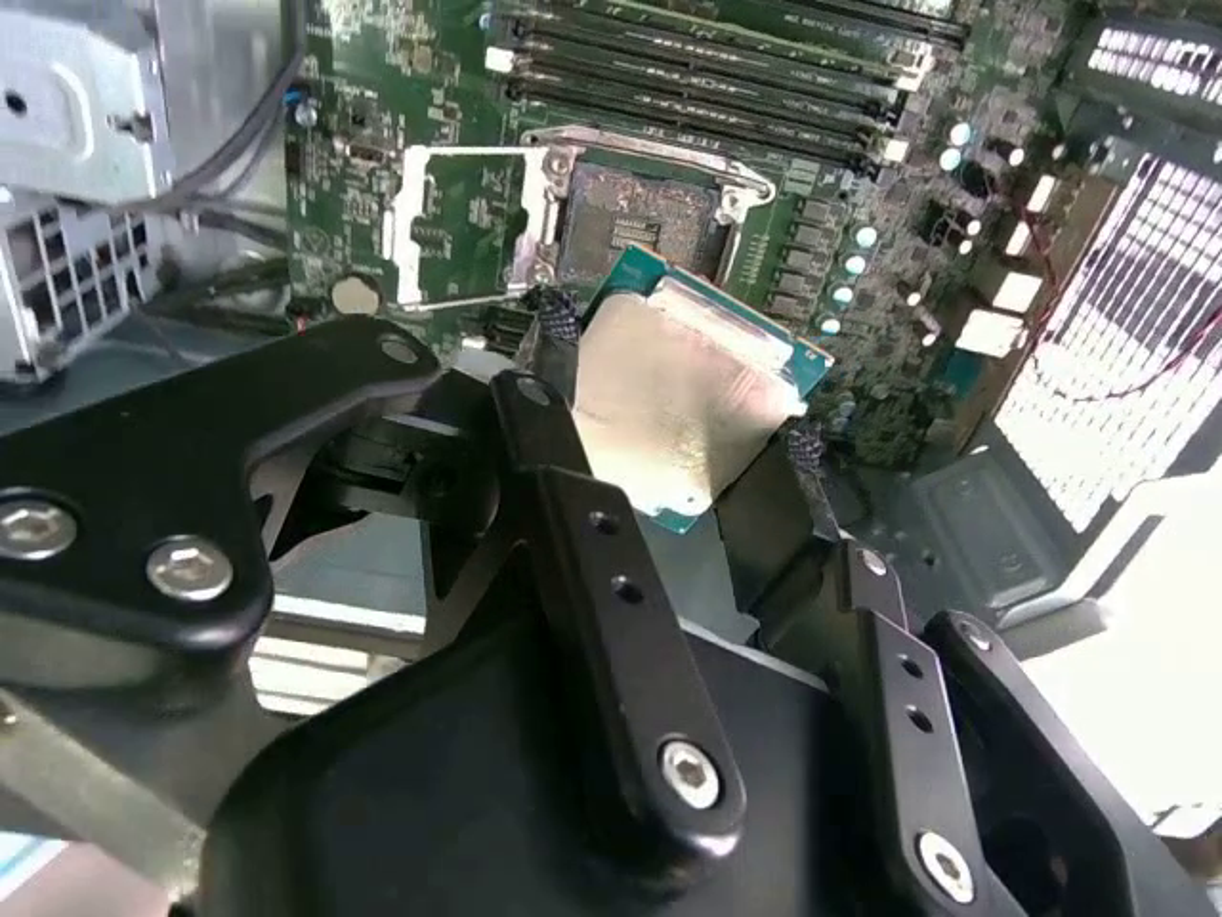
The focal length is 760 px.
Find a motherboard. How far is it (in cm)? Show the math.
Position in the image: (812, 153)
Opposite edges: (293, 234), (993, 234)
Size in the image = 993 − 293 = 700 px
True size ≈ 29.2 cm
Distance = focal length × true size ÷ size in the image = 760 × 29.2 ÷ 700 = 31.7 cm
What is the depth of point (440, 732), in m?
0.062
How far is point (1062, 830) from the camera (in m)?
0.088
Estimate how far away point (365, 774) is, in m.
0.056
